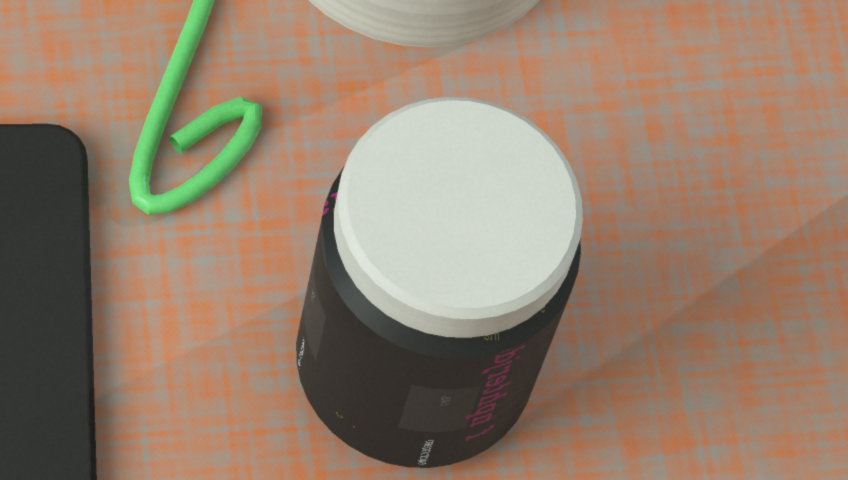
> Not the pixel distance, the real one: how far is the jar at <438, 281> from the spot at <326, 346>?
2.2 inches.
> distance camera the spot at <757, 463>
32.4 inches.
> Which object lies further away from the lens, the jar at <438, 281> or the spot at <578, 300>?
The spot at <578, 300>.
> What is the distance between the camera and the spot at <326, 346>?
30.4 inches.
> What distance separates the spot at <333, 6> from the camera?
33.9 inches.
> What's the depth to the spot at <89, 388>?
31.6 inches.
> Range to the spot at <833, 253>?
33.6 inches.
